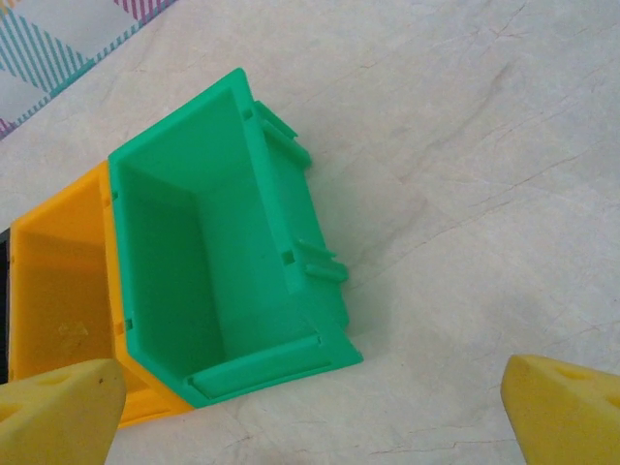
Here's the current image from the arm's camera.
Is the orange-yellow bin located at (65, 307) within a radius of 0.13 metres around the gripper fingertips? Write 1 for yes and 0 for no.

0

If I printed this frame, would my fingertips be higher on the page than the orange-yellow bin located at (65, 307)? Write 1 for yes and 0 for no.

0

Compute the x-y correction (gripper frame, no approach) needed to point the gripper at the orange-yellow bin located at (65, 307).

left: 0.207 metres, then down: 0.126 metres

